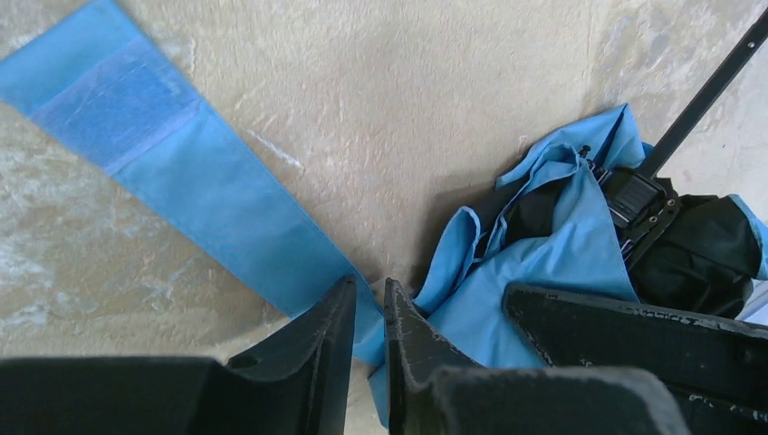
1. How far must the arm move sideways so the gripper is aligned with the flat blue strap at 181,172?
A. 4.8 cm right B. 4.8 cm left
B
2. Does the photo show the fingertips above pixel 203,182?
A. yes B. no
B
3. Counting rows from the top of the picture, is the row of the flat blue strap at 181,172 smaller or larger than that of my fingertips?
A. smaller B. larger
A
